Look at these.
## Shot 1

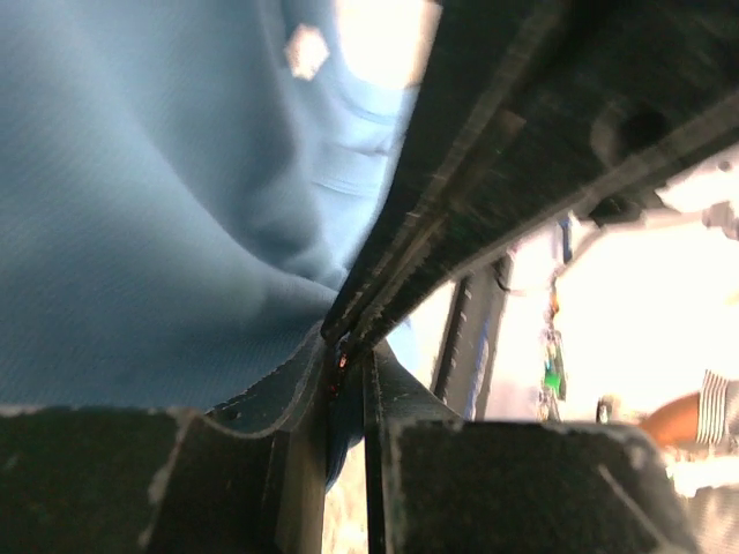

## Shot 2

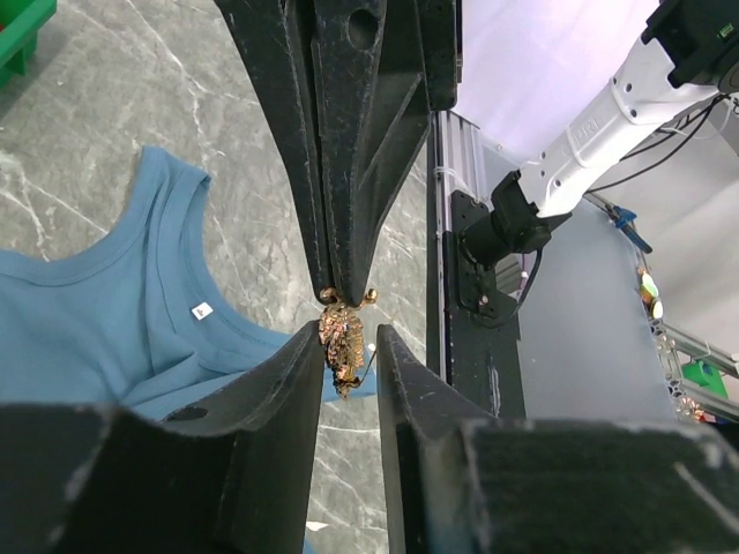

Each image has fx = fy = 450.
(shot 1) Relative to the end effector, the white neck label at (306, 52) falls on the left.
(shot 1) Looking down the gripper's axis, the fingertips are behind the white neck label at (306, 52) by 9 centimeters.
